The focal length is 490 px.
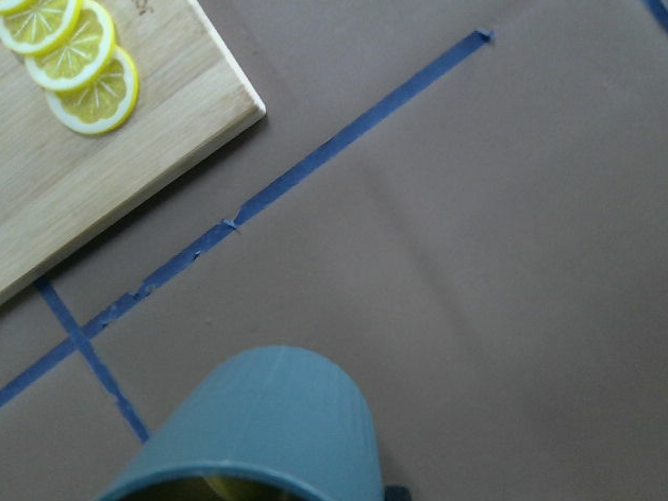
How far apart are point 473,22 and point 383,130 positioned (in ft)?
0.257

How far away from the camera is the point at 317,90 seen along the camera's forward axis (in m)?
0.292

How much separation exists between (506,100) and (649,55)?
79 millimetres

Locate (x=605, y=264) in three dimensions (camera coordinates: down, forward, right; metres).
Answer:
(0.008, 0.273, 0.151)

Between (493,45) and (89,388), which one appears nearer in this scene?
(493,45)

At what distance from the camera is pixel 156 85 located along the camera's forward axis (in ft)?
0.946

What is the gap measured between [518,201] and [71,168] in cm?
26.4

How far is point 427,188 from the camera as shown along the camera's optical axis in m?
0.285

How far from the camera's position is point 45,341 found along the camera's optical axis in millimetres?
321

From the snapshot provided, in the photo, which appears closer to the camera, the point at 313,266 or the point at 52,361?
the point at 313,266

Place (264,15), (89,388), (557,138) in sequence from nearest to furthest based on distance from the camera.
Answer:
(557,138) < (264,15) < (89,388)

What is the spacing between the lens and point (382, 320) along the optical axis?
11.45 inches

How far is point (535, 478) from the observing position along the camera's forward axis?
0.922ft

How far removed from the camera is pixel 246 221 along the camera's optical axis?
0.301 metres

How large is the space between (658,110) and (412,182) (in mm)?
139

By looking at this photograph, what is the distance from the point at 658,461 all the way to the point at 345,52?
0.960 ft

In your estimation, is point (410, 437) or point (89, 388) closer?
point (410, 437)

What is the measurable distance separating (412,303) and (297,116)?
0.131m

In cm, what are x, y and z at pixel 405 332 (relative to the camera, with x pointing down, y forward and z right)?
(4.8, 28.9, 4.2)

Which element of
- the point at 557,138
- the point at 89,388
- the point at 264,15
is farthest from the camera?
the point at 89,388

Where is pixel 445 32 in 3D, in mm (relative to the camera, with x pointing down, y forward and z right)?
(-125, 281, 64)

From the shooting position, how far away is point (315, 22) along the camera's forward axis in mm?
292

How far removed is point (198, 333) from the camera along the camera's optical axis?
30.7 centimetres
